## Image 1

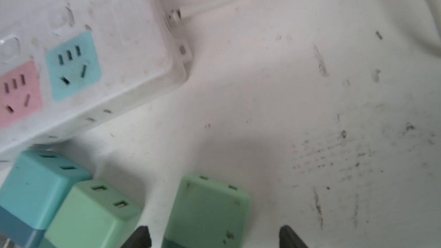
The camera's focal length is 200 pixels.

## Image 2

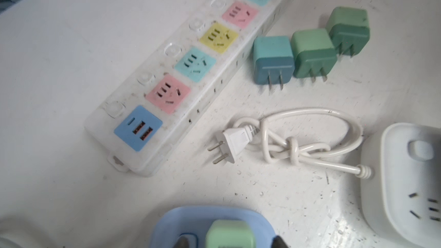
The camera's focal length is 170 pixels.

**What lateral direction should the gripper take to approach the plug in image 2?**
right

